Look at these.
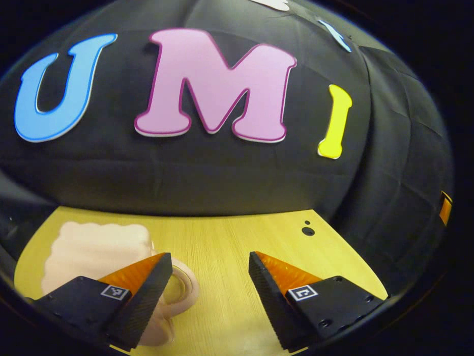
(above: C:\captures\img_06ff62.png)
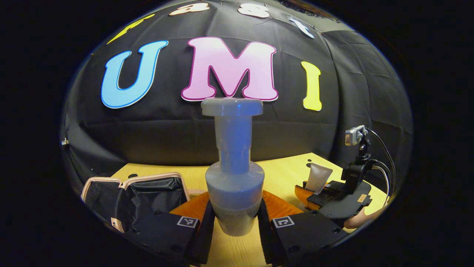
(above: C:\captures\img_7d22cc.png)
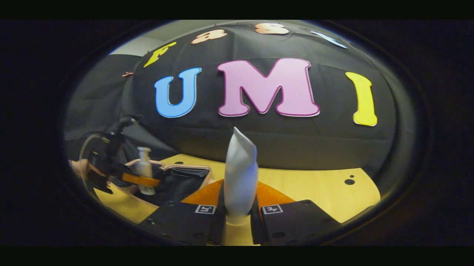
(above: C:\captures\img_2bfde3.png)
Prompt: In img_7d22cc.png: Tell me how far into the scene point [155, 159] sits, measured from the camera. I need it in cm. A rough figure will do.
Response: The scene depth at point [155, 159] is 44 centimeters.

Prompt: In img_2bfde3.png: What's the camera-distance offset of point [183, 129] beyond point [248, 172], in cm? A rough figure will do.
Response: The front-to-back separation from point [248, 172] back to point [183, 129] is 48 centimeters.

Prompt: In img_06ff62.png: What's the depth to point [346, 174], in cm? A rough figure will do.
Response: Point [346, 174] appears at a camera distance of 65 centimeters.

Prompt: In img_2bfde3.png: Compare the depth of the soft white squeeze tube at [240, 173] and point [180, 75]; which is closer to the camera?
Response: In the depth comparison of the soft white squeeze tube at [240, 173] and point [180, 75], the closer one is the soft white squeeze tube at [240, 173].

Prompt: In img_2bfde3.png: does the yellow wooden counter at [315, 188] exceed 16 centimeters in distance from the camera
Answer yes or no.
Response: Yes.

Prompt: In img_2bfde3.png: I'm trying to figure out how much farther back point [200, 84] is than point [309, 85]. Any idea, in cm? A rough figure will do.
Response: Point [200, 84] is farther from the camera than point [309, 85] by 12 centimeters.

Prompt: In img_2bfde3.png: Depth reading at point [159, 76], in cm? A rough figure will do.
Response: Point [159, 76] appears at a camera distance of 43 centimeters.

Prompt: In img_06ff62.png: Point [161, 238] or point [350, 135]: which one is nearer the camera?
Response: Of point [161, 238] and point [350, 135], the lower depth value goes to point [161, 238].

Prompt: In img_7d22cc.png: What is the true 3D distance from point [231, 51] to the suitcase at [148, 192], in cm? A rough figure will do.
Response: Between point [231, 51] and the suitcase at [148, 192], the distance is 64 centimeters.

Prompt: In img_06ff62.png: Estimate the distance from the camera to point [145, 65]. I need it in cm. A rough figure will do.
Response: The camera is separated from point [145, 65] by 21 centimeters.

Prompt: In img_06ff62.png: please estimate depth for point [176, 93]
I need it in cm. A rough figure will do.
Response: Looking through the camera, point [176, 93] is about 27 centimeters away.

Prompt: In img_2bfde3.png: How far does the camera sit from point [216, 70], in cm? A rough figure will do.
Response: The camera's distance to point [216, 70] comes out to 37 centimeters.

